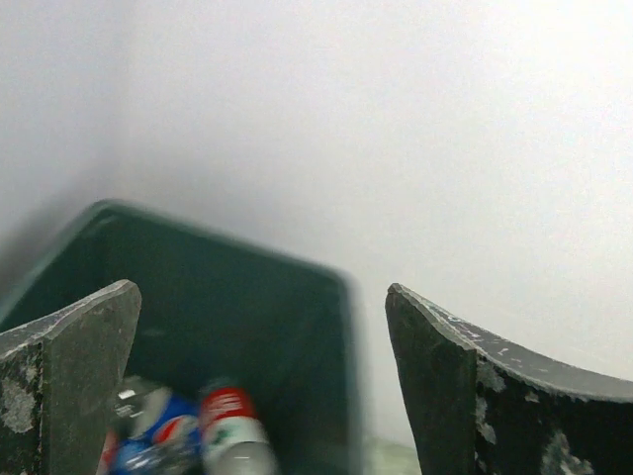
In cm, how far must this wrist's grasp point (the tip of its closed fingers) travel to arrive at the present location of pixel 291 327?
33.7

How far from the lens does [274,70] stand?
434 millimetres

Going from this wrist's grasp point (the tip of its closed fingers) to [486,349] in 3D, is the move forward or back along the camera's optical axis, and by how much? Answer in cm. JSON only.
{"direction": "back", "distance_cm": 5.8}

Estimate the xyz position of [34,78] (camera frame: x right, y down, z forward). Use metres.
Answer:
(-0.196, -0.111, 0.279)

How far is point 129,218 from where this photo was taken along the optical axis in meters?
0.400

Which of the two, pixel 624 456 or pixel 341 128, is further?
pixel 341 128

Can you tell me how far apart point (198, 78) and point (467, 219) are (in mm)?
335

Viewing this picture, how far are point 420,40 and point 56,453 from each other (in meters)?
0.426

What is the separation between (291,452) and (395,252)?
256 millimetres

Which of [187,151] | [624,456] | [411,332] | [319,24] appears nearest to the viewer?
[624,456]

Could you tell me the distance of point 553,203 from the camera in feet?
1.569

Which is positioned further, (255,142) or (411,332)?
(255,142)

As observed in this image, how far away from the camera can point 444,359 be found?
9.8 centimetres

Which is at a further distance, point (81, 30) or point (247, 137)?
point (247, 137)

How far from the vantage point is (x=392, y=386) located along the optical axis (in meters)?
0.659

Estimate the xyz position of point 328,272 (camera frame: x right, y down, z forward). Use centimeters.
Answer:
(1.2, 3.6, 43.7)

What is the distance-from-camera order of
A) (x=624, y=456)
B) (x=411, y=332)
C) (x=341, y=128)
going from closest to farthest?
(x=624, y=456) < (x=411, y=332) < (x=341, y=128)

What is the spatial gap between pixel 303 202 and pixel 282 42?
0.177 meters

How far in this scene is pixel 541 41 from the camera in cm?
40.3

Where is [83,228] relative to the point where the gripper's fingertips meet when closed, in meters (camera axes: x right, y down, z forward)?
(-0.184, -0.027, 0.207)

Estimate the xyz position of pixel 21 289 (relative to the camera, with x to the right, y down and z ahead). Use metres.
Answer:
(-0.213, 0.037, 0.288)

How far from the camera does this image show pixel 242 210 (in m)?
0.527

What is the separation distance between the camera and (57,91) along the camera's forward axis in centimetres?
31.2

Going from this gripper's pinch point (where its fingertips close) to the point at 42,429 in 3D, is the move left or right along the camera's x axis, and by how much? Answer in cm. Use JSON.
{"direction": "left", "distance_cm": 3.9}

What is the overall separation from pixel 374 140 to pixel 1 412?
0.429m

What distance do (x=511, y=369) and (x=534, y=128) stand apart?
426mm

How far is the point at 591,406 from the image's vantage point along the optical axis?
54mm
